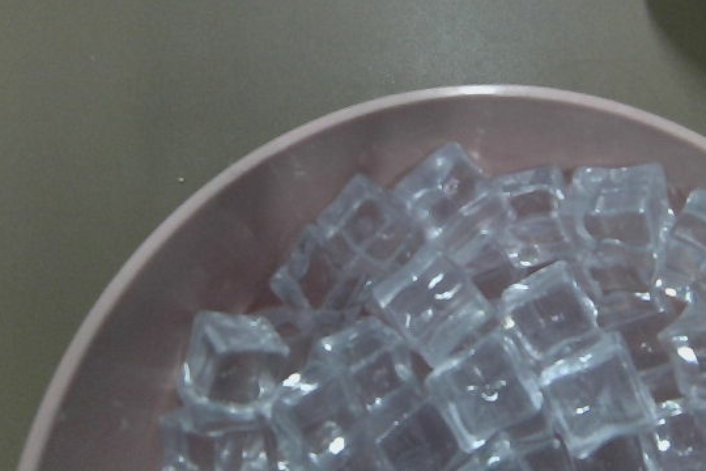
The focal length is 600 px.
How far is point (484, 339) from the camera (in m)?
0.164
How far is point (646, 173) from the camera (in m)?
0.159
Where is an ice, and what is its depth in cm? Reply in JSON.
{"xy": [484, 390], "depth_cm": 15.9}
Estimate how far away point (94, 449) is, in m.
0.133
